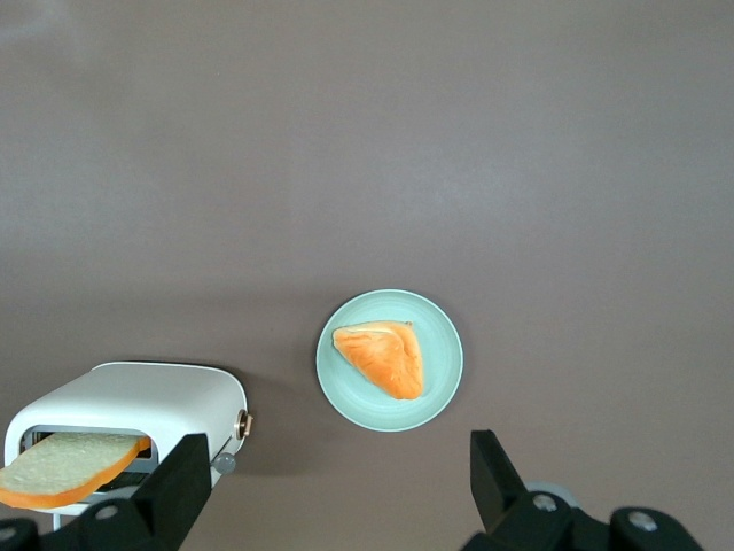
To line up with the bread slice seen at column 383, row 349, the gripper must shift right.
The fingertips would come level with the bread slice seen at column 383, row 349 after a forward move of 42 cm.
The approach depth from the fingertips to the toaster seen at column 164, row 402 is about 33 cm.
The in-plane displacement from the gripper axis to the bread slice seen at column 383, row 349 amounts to 2 cm right and 10 cm down.
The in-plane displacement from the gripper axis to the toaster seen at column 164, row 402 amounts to 23 cm left and 13 cm down.
